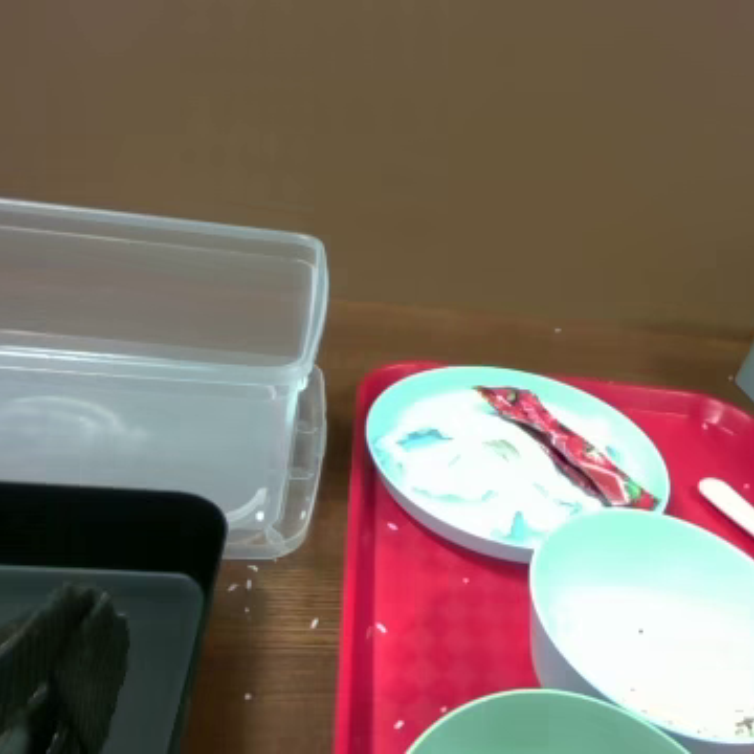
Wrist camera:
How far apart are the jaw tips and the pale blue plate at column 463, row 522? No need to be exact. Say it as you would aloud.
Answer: twenty-eight centimetres
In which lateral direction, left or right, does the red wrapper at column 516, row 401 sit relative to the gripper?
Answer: right
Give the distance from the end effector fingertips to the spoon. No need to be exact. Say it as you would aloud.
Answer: thirty-seven centimetres
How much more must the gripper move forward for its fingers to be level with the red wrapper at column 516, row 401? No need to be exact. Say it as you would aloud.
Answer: thirty-four centimetres
